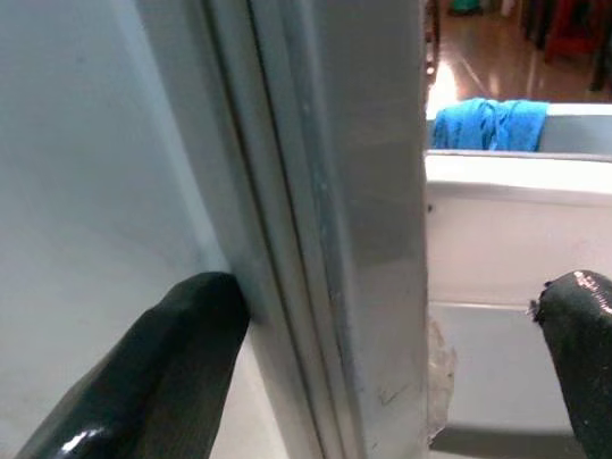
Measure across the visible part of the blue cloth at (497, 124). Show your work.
Physical size: about 12.5 cm
Edge pixels: (435, 123), (542, 126)
Size in the image = sqrt((542 - 435)^2 + (126 - 123)^2) = 107 px
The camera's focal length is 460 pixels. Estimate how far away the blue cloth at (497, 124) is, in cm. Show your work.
Distance from the camera = focal length * physical size / size in the image = 460 * 12.5 / 107 = 53.7 cm
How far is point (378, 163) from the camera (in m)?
0.075
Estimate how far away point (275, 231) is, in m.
0.078
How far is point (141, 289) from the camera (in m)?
0.100
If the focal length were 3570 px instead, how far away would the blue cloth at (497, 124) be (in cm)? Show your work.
Distance from the camera = focal length * physical size / size in the image = 3570 * 12.5 / 107 = 417.1 cm
